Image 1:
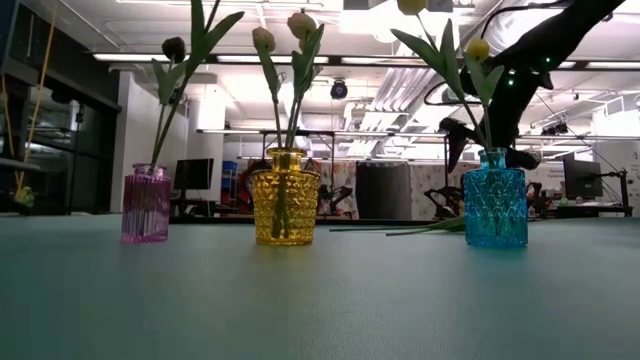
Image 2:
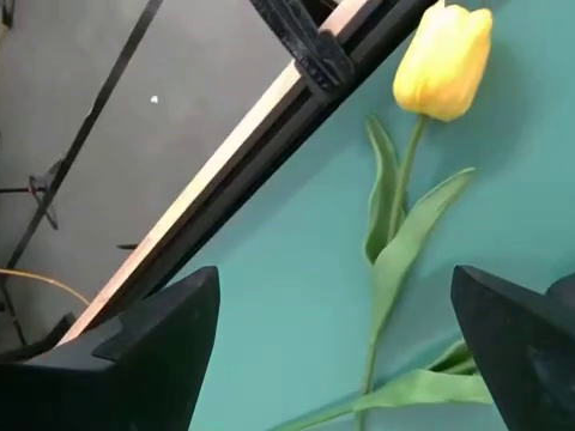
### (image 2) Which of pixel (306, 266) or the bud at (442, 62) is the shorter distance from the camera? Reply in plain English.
Going with the bud at (442, 62).

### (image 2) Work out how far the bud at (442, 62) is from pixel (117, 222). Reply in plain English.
I get 200 cm.

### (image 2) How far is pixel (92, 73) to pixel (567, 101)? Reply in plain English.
Around 221 cm, point to point.

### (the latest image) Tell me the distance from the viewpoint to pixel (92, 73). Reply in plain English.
I'd say 197 cm.

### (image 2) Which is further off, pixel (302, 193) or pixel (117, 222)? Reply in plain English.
Pixel (117, 222) is the farther one.

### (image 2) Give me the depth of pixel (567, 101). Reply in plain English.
That's 15 cm.

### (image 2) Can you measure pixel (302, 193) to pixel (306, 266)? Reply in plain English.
4 cm or so.

